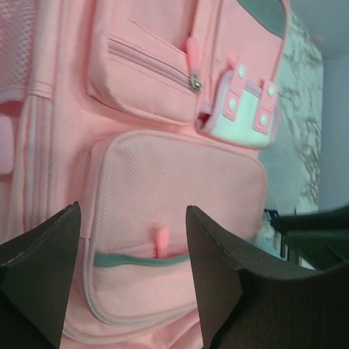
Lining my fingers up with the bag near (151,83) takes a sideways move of 1.1 cm right.
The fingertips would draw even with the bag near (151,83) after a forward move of 9.6 cm.
